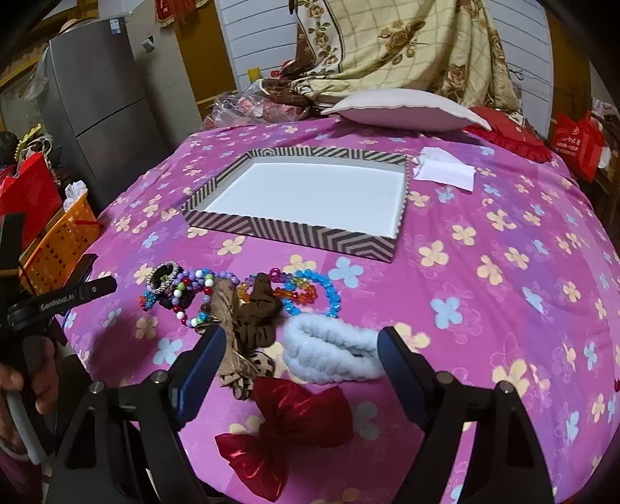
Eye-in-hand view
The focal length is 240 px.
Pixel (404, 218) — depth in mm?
296
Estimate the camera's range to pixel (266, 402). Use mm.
156
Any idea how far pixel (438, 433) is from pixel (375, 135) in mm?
635
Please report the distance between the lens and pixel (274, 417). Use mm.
150
